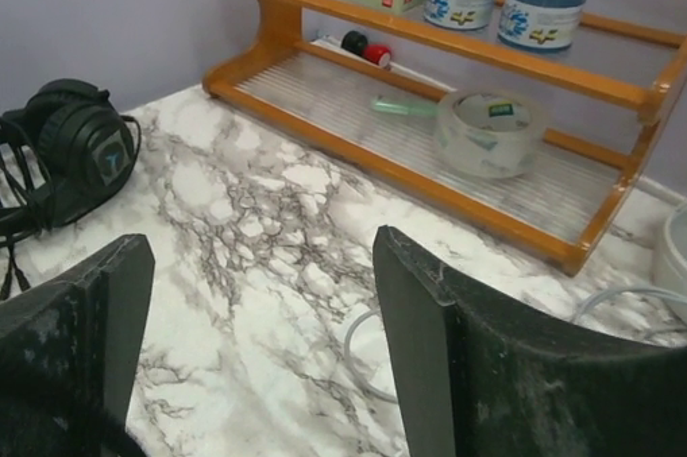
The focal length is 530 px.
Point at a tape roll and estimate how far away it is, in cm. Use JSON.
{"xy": [489, 134], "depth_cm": 52.9}
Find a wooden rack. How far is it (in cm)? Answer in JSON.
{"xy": [586, 178], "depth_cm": 54.7}
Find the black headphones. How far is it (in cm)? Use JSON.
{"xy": [84, 147], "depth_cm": 50.7}
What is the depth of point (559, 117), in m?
0.61
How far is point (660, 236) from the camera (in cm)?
44.7
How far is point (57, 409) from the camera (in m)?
0.08
